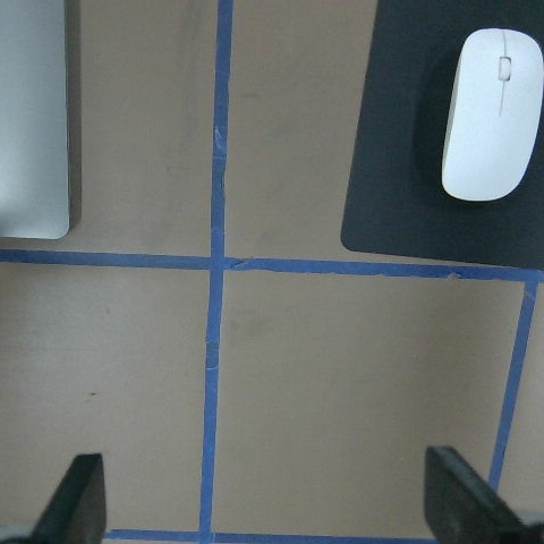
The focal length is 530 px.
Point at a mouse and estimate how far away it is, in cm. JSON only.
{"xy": [493, 121], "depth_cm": 34.4}
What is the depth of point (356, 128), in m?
0.37
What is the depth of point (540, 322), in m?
0.41
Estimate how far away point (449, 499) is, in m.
0.13
